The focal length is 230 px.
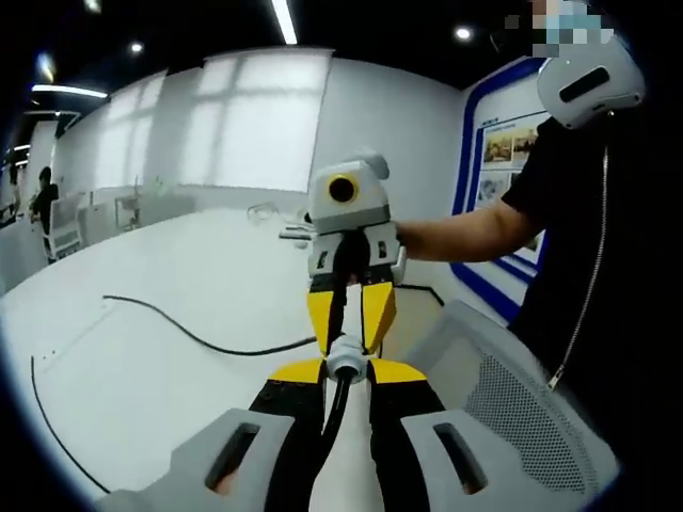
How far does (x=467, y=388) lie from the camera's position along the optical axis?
20.5 centimetres

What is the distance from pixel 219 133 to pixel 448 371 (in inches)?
114.32

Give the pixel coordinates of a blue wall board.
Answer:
(502, 161)

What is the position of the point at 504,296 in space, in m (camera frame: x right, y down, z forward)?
(1.153, 0.275, 1.320)

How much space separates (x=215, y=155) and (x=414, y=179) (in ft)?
7.652

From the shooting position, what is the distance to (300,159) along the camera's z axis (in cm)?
224.1

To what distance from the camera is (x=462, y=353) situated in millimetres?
234

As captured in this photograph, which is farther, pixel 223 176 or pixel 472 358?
pixel 223 176

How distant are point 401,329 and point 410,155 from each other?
181.5cm

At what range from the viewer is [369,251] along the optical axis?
0.683 feet

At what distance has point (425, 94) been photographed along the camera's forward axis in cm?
200.6

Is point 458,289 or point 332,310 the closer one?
point 332,310

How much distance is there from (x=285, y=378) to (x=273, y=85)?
284.7 cm

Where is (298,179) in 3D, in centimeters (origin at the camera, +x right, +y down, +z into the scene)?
(-50.3, -84.8, 230.6)

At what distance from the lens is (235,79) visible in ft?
6.030

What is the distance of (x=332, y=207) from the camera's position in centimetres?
21.4

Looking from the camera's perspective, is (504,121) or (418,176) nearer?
(504,121)

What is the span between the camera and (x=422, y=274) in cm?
254.0
